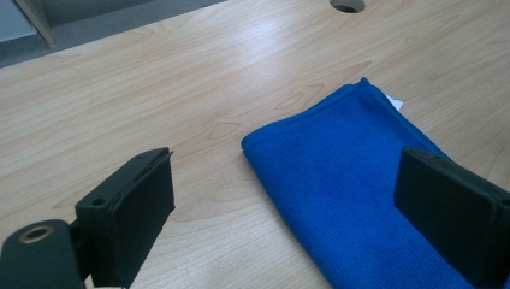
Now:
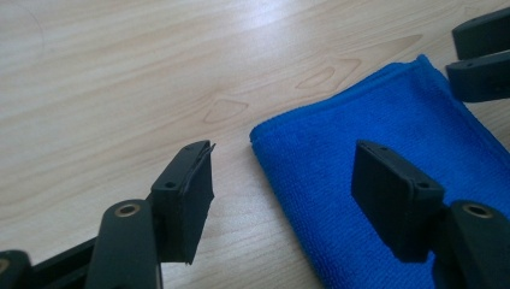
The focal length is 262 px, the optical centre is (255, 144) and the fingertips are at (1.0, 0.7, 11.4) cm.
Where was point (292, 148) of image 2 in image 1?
[269, 149]
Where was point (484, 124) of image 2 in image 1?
[415, 125]
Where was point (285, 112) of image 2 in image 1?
[266, 125]
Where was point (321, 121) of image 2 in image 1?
[290, 130]
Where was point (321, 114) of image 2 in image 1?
[291, 126]
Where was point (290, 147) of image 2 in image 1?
[267, 149]
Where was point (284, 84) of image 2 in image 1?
[266, 107]
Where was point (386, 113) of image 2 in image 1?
[341, 121]
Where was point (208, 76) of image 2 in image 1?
[210, 106]
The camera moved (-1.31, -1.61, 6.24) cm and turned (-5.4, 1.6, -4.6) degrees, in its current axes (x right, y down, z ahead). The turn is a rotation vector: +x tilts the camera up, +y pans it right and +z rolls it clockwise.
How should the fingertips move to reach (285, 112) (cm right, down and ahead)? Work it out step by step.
In image 1: (266, 125)
Lens distortion: small
Without the rotation = (266, 125) rotated by (5.4, -1.6, 4.6) degrees = (261, 101)
Shift in x = 261 - 285 = -24 px
Pixels from centre = 261 - 255 = 6 px
Depth = (focal length * move right - pixels from centre * move ahead) / shift = (262 * (-1.31) - 6 * 6.24) / (-24) = (-343.22 - 37.44) / (-24) = -380.66 / (-24) = 15.9 cm
Right of the camera = (x - centre x) * depth / focal length = (285 - 255) * 15.9 / 262 = 1.8 cm
Down from the camera = (y - centre y) * depth / focal length = (112 - 144) * 15.9 / 262 = -1.9 cm
From the fingertips = (right, down, depth) - fingertips = (1.8, -1.9, 15.9) - (1.0, 0.7, 11.4) = (0.8, -2.6, 4.5) cm
Would the fingertips close on that exact spot? no
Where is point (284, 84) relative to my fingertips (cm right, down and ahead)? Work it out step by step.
In image 1: (266, 107)
Lens distortion: small
Without the rotation = (266, 107) rotated by (5.4, -1.6, 4.6) degrees = (263, 82)
Shift in x = 263 - 284 = -21 px
Pixels from centre = 263 - 255 = 8 px
Depth = (focal length * move right - pixels from centre * move ahead) / shift = (262 * (-1.31) - 8 * 6.24) / (-21) = (-343.22 - 49.92) / (-21) = -393.14 / (-21) = 18.7 cm
Right of the camera = (x - centre x) * depth / focal length = (284 - 255) * 18.7 / 262 = 2.1 cm
Down from the camera = (y - centre y) * depth / focal length = (84 - 144) * 18.7 / 262 = -4.3 cm
From the fingertips = (right, down, depth) - fingertips = (2.1, -4.3, 18.7) - (1.0, 0.7, 11.4) = (1.1, -5.0, 7.3) cm
Would the fingertips close on that exact spot? no
